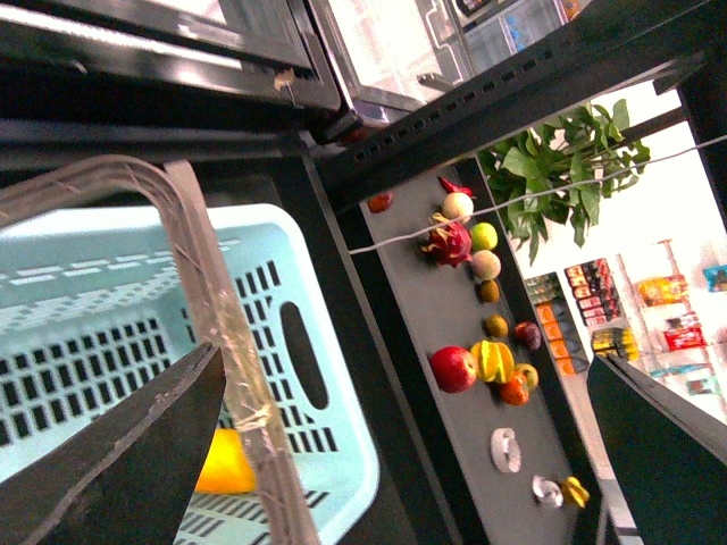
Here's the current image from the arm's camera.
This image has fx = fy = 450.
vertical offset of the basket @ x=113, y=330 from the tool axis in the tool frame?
0.208 metres down

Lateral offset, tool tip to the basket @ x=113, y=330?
0.264 metres to the left

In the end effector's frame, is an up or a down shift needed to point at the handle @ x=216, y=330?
down

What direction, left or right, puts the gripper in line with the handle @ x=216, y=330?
left

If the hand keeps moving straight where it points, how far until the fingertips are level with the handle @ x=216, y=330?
roughly 0.074 metres

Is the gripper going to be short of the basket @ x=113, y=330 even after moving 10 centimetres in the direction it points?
yes

